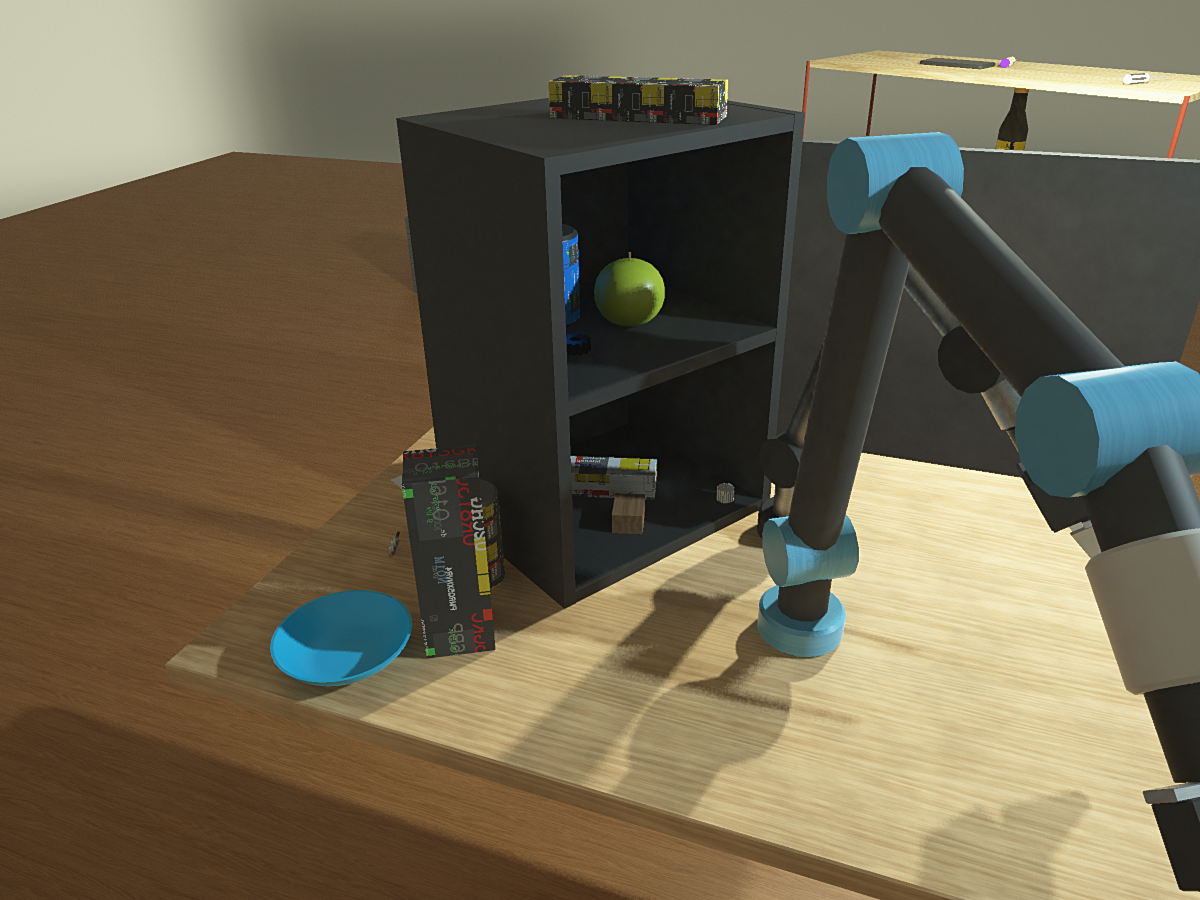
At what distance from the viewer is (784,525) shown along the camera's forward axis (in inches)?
35.75

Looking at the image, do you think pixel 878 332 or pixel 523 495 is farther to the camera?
pixel 523 495

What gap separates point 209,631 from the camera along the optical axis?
1001 millimetres

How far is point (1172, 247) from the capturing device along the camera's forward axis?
4.490ft

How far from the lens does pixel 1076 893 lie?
2.337ft

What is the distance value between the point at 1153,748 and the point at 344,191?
5.532 m

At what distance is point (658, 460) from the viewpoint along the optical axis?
1280mm

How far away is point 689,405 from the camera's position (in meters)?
1.246

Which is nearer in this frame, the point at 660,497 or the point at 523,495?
the point at 523,495

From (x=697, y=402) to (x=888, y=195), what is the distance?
0.592 metres

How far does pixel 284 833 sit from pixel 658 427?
0.970 meters

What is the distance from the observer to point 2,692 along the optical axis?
6.145 ft

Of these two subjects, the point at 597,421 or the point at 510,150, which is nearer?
the point at 510,150

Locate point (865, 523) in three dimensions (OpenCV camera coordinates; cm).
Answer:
(34.1, 9.4, 116.4)

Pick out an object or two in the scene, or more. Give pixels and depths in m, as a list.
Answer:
- block (628, 513): 1.115 m

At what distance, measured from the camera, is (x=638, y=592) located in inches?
41.28

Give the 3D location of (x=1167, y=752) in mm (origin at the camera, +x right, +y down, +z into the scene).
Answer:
(286, 153, 457)

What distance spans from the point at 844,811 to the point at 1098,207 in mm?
1058
